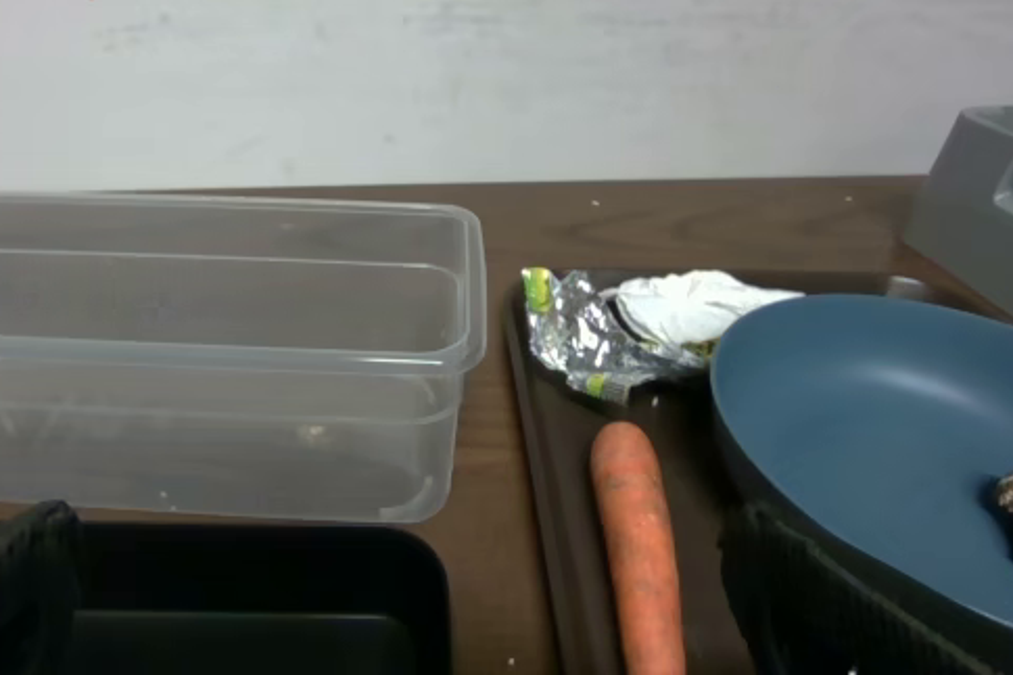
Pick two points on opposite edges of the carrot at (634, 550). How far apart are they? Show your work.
True size: about 2.5 cm
Edge pixels: (609, 555), (673, 544)
Apparent size = sqrt((673 - 609)^2 + (555 - 544)^2) = 65 px
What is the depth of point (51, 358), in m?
0.244
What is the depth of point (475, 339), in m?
0.255
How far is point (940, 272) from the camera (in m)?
0.489
